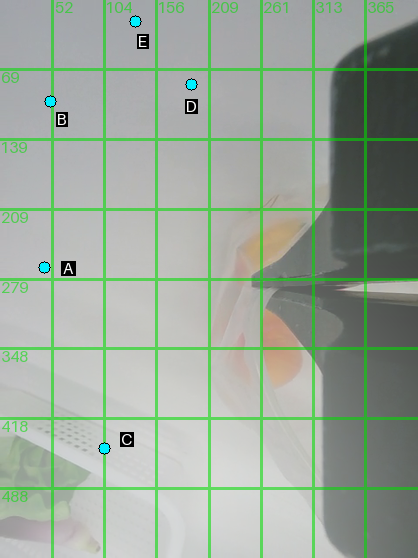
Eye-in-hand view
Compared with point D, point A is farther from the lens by 8.3 cm.
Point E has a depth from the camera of 39.2 cm.
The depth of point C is 39.3 cm.
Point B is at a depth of 43.6 cm.
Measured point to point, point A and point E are 32.3 cm apart.
